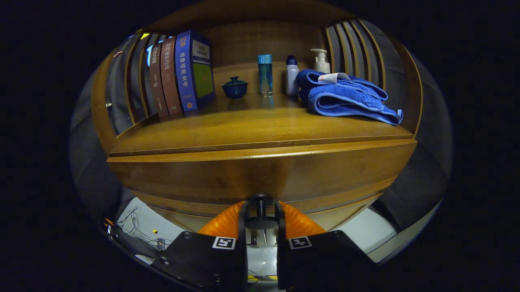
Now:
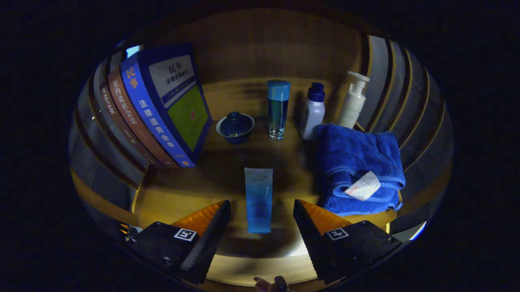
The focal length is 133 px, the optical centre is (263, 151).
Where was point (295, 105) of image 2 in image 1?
[281, 83]
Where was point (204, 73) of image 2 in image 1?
[215, 61]
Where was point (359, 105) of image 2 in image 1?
[325, 67]
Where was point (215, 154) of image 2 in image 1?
[216, 103]
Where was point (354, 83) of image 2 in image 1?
[318, 55]
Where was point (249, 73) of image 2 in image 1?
[246, 60]
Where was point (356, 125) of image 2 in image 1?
hidden
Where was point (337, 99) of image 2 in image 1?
hidden
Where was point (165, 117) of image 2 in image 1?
[191, 66]
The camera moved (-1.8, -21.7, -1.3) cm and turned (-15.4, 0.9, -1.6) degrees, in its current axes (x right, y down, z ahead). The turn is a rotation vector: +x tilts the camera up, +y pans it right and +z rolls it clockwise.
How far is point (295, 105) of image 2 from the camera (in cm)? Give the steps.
Match in image 1: (281, 83)
Lens distortion: too large to triangulate
Estimated depth: about 30.7 cm
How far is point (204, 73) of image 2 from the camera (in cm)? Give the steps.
Match in image 1: (215, 61)
Lens distortion: too large to triangulate
Estimated depth: about 22.1 cm
